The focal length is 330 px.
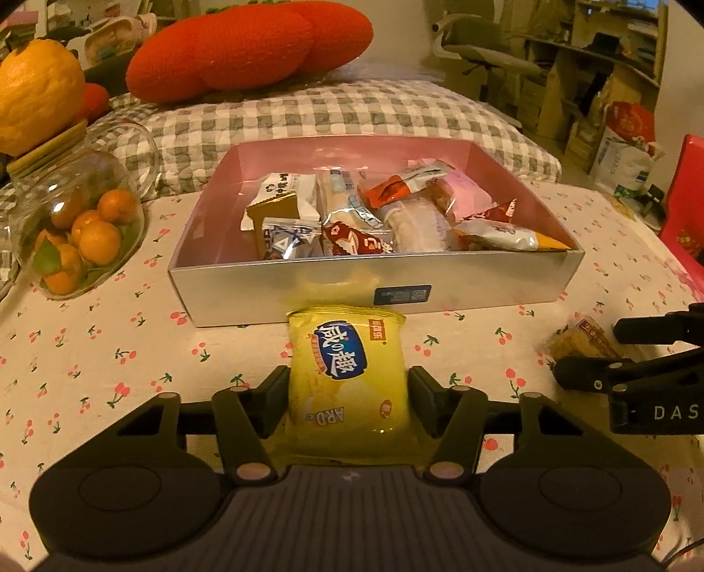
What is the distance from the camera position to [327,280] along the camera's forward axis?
6.57 inches

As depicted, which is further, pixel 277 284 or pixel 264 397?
pixel 277 284

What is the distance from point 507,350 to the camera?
0.571ft

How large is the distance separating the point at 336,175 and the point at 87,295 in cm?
23.6

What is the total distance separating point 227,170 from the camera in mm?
261

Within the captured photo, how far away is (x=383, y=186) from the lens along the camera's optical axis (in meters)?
0.270

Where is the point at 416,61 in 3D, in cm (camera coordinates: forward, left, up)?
(170.4, -44.7, 155.9)

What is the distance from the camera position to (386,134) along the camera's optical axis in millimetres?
300

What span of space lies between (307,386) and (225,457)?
0.076 m

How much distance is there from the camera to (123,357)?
16.8 centimetres

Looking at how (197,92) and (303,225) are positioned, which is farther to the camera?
(197,92)

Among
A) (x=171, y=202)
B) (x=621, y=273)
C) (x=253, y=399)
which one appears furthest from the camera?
(x=171, y=202)

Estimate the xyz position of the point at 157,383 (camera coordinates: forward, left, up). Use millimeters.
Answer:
(158, 108, -48)

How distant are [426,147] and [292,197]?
0.522ft

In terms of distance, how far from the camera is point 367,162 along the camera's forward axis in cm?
31.7

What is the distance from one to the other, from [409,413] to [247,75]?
35.9 centimetres

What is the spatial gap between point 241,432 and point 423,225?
188mm

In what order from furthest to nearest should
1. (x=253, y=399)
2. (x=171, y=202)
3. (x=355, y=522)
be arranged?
(x=171, y=202) > (x=253, y=399) > (x=355, y=522)

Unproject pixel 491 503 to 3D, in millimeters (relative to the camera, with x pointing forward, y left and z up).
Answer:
(47, -26, -37)

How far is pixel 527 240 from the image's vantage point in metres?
0.159

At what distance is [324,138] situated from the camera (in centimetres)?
29.6

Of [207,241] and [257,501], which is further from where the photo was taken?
[207,241]

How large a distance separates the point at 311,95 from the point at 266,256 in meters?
0.260
